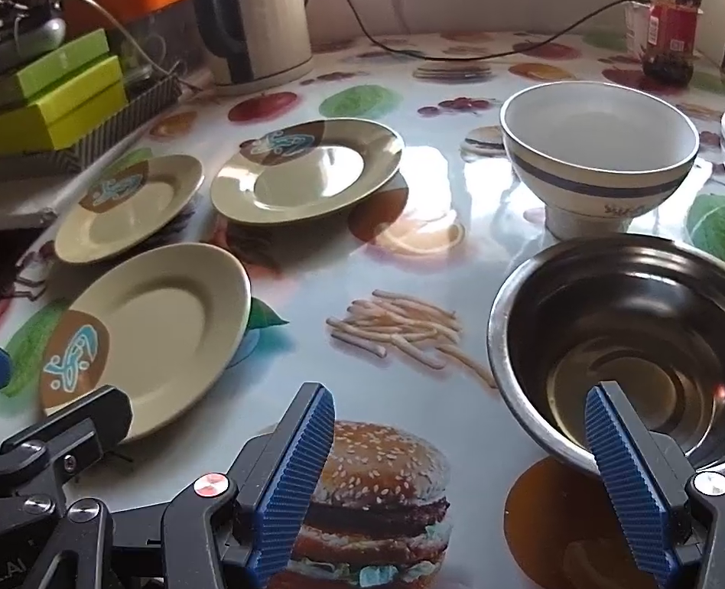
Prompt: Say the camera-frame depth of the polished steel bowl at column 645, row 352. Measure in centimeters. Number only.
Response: 18.5

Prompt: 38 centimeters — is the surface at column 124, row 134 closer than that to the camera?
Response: no

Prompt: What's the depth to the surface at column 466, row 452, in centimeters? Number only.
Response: 17.8

